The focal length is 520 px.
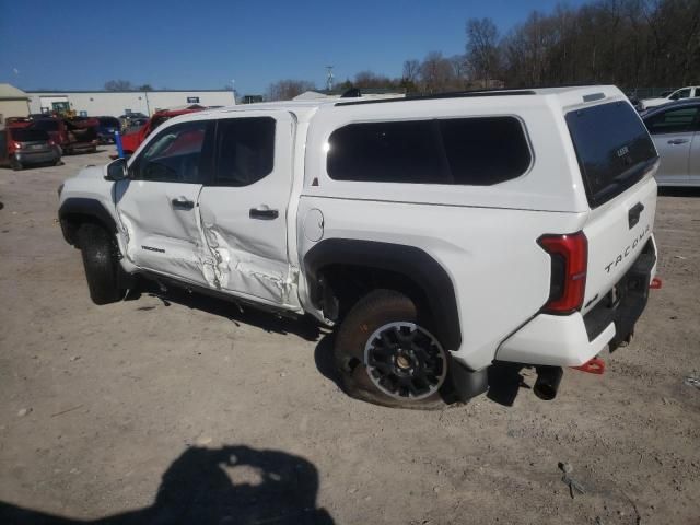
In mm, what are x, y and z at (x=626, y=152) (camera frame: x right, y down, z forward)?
(1654, -658, 3115)

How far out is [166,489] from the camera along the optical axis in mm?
2781

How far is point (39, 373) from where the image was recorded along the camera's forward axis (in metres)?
4.07

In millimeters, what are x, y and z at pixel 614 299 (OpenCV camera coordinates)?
(1565, 217, 3082)

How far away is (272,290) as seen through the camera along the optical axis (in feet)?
12.4

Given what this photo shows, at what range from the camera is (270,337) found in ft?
14.8

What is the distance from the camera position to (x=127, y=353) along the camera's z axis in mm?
4352

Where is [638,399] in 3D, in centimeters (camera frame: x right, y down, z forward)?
(182, 87, 328)

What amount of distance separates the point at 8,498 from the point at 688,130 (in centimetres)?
953

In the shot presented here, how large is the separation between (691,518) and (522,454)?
0.80 m

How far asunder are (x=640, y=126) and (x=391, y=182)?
5.95 feet

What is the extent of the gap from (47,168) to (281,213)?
19302 mm

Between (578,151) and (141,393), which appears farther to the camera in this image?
(141,393)

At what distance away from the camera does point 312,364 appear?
4.00m

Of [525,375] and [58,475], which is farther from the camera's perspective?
[525,375]

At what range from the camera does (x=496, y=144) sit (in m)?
2.68

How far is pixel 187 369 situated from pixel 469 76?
47865mm

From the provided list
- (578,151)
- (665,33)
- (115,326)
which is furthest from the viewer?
(665,33)

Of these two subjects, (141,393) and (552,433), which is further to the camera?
(141,393)

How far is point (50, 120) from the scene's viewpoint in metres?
23.1

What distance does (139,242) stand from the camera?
15.9ft

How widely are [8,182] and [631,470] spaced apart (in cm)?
1811

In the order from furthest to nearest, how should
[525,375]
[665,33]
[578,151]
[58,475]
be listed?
[665,33]
[525,375]
[58,475]
[578,151]
